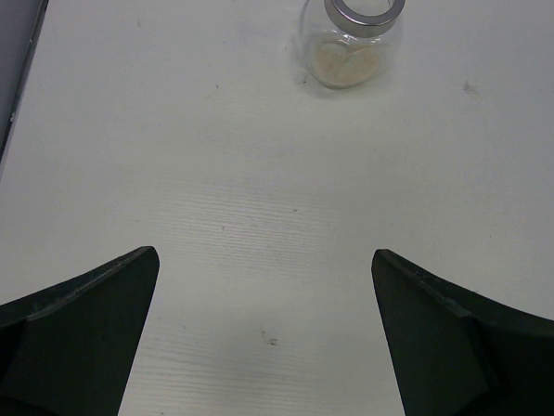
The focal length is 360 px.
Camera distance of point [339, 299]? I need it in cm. Estimated at 35.5 centimeters.
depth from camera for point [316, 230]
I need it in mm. Somewhere near 367 millimeters.
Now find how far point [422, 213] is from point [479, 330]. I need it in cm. Straight line: 33.0 centimeters.
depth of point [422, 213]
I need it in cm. It's 38.0 centimeters away.
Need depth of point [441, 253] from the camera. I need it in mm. Estimated at 373 millimeters.
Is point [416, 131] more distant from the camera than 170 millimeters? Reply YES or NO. YES
